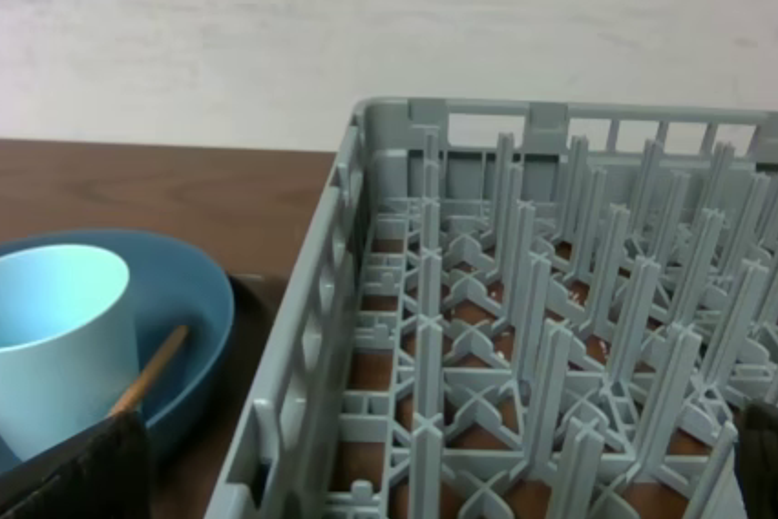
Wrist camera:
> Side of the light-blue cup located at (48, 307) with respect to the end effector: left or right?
left
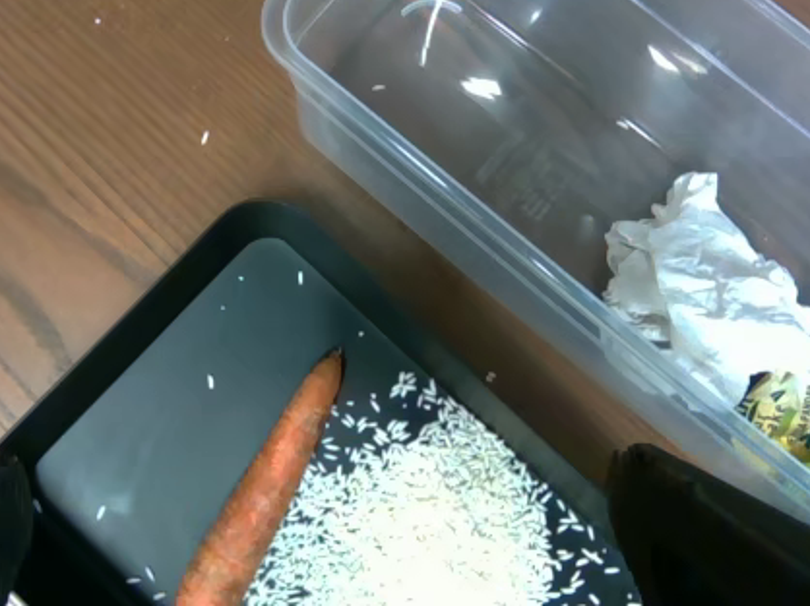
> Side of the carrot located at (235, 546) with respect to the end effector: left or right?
left
